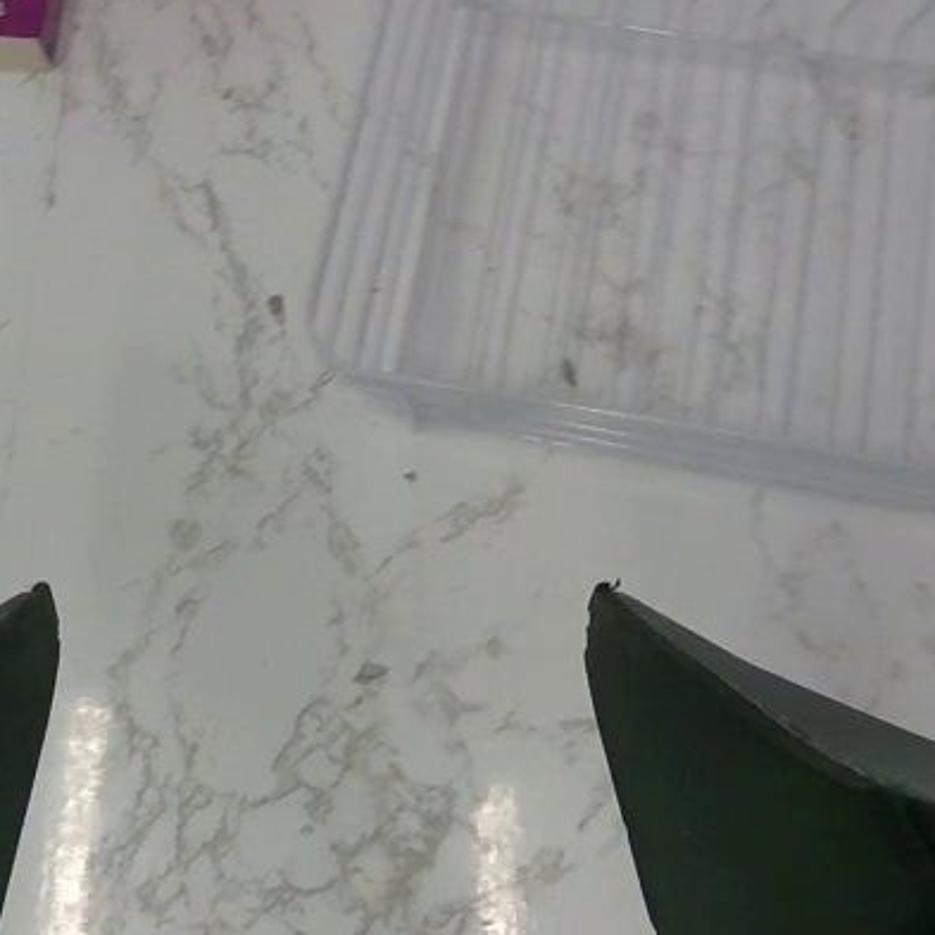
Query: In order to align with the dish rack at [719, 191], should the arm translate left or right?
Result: right
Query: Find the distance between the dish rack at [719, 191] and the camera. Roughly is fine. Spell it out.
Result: forty-one centimetres
